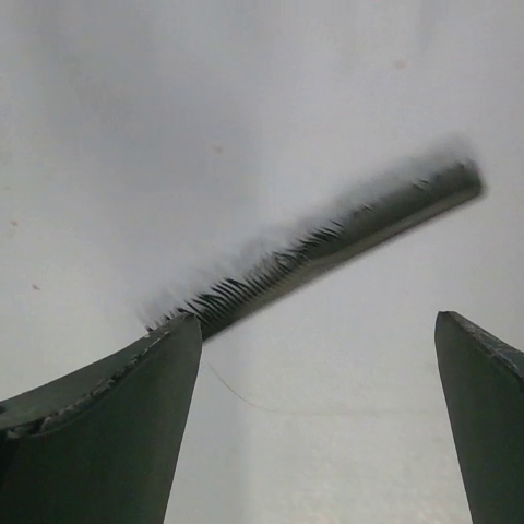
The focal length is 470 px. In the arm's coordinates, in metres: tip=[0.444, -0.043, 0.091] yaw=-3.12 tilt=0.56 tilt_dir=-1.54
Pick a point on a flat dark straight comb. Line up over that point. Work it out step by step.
Flat dark straight comb: at (325, 246)
Going straight down, the gripper lands at: (319, 252)
Gap right in the image ≈ 0.003 m
Gap up in the image ≈ 0.003 m
Image right, in the arm's axes = (cos(yaw), sin(yaw)) = (cos(-3.12), sin(-3.12)) = (-1.000, -0.022)
Image up, in the arm's axes = (-sin(yaw), cos(yaw)) = (0.022, -1.000)
Move = gap right * image right + gap up * image up = 0.003 * (-1.000, -0.022) + 0.003 * (0.022, -1.000) = (-0.003, -0.003) m
New position = tip + move = (0.444, -0.043) + (-0.003, -0.003) = (0.441, -0.046) m
Length of the move = sqrt((-0.003)^2 + (-0.003)^2) = 0.004 m
Lined up already (within 0.02 m)? 0.004 < 0.02, so yes
